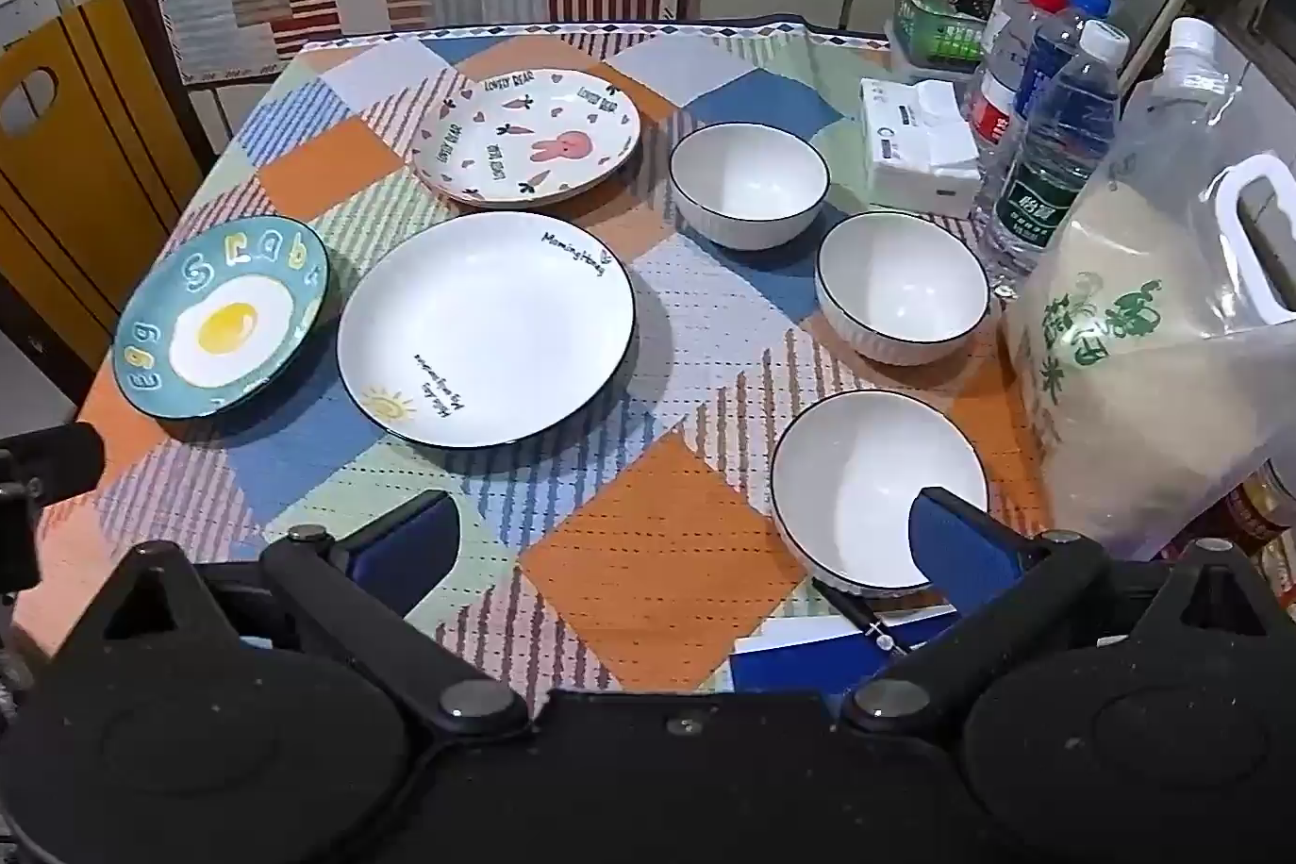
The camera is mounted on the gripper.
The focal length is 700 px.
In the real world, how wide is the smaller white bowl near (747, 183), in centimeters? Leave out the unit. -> 11.6
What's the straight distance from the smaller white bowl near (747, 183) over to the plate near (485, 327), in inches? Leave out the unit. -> 9.1
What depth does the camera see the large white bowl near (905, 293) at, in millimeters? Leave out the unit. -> 479
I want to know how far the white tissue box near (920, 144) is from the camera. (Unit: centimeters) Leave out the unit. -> 54.4
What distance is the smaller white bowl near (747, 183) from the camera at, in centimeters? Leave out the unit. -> 54.5
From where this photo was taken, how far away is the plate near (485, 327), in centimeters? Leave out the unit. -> 47.0
